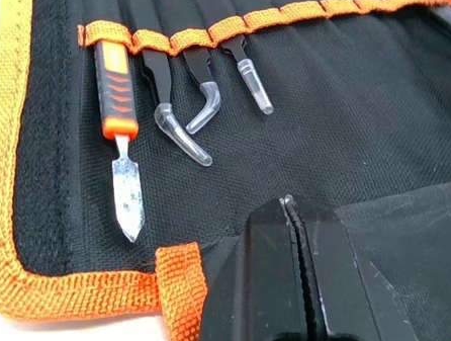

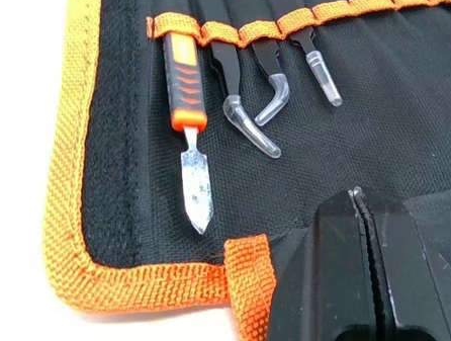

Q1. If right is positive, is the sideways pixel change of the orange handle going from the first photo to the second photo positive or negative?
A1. positive

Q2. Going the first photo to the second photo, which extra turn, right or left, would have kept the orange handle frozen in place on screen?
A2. right

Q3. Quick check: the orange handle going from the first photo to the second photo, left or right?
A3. right

